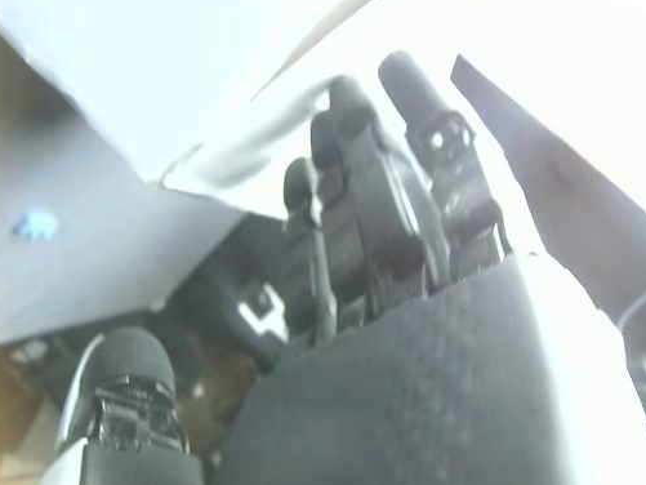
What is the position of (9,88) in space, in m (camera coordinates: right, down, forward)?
(-0.194, -0.096, 0.266)

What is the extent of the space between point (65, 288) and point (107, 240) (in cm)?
7.8

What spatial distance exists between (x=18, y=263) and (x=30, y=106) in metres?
0.188

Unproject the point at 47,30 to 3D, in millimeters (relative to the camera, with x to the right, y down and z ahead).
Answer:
(-92, -71, 143)

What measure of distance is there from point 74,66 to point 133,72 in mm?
22

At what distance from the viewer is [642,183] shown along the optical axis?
429mm

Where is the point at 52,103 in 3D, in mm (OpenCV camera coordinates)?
(-188, -96, 299)

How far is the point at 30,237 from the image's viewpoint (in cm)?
39.0

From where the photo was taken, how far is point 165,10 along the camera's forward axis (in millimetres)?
136

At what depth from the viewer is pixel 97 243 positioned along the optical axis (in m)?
0.485

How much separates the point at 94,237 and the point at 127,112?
38.9 cm

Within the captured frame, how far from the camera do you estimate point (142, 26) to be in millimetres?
137

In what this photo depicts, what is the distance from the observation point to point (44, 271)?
448 mm

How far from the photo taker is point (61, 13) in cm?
14.2

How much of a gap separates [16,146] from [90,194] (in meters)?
0.108

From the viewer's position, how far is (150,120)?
0.444ft

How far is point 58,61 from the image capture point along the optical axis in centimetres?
14.2

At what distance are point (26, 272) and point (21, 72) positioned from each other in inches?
9.38
